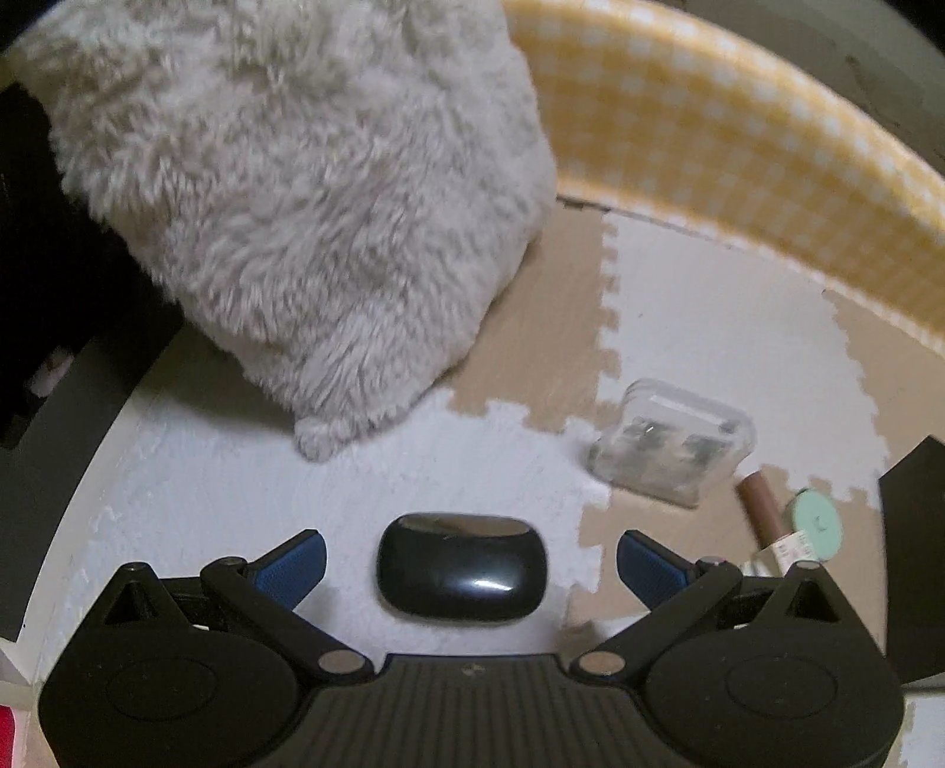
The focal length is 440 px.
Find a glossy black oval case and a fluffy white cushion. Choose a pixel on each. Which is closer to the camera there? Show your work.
Glossy black oval case: pixel (461, 576), depth ≈ 18.6 cm
Fluffy white cushion: pixel (308, 195), depth ≈ 14.9 cm
Compare the depths: 14.9 < 18.6
Answer: fluffy white cushion
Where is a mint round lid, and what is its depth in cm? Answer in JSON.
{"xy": [818, 523], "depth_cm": 21.9}
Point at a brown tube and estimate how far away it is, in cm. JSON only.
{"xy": [762, 508], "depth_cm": 22.2}
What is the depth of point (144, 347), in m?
0.26
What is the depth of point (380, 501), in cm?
22.9
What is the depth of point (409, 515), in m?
0.21
